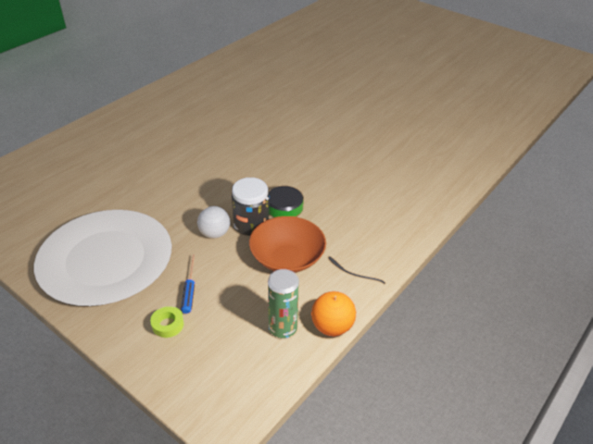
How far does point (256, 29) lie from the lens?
3936 millimetres

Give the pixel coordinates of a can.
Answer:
(285, 202)

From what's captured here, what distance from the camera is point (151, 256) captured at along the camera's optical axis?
1195 millimetres

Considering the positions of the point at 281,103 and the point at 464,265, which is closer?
the point at 281,103

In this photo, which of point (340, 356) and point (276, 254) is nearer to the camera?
point (340, 356)

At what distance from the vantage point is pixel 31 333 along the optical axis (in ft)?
6.865

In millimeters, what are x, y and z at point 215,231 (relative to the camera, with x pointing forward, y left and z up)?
(1212, 167, -20)

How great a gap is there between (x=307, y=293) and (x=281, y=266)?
0.084 metres

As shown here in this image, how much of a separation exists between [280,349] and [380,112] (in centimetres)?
82.7

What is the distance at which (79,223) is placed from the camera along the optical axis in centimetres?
125.9

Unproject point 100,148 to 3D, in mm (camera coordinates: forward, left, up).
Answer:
(1481, 492, 185)

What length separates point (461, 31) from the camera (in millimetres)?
2010

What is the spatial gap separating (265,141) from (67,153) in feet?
1.620

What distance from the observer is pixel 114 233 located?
1.251 meters

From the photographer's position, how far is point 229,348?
1.046 meters

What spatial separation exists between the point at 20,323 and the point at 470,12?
3562 millimetres

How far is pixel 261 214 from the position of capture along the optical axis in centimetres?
121.9

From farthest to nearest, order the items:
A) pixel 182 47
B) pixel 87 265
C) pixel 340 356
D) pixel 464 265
1. pixel 182 47
2. pixel 464 265
3. pixel 87 265
4. pixel 340 356
